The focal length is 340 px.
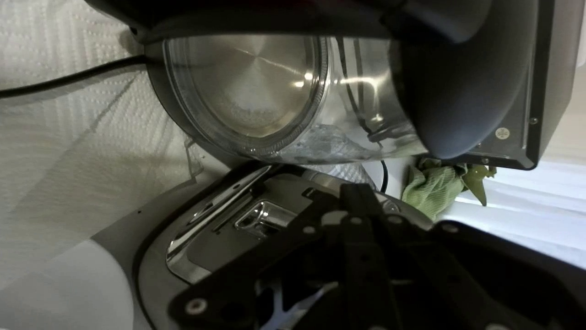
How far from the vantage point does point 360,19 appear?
11.0cm

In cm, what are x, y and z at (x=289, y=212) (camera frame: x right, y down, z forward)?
(-0.4, 3.3, 24.3)

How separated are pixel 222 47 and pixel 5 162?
5.65 inches

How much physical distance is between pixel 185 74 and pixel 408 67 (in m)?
0.141

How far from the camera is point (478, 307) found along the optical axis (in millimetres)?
75

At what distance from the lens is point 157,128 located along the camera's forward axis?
0.251 meters

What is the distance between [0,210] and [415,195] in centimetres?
55.3

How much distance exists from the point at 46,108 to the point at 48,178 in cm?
4.2

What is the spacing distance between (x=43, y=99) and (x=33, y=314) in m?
0.135

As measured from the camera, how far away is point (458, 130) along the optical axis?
0.486ft

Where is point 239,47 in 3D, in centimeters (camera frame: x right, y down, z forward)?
(-4.0, -8.6, 24.3)

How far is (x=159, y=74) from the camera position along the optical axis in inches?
8.57

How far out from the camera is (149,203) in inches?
10.09

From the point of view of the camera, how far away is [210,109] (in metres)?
0.225

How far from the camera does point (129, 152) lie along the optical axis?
0.238m

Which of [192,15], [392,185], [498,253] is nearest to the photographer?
[498,253]

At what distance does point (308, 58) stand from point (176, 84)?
13.1cm

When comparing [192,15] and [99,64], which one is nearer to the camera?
[192,15]

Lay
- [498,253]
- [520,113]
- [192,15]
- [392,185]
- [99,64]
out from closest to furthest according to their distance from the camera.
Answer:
[498,253]
[192,15]
[99,64]
[520,113]
[392,185]

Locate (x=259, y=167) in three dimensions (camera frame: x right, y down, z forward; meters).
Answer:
(-0.031, 0.000, 0.293)

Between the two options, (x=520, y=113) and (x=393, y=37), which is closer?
(x=393, y=37)

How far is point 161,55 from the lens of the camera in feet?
0.662

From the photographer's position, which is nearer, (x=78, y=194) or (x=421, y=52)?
(x=421, y=52)
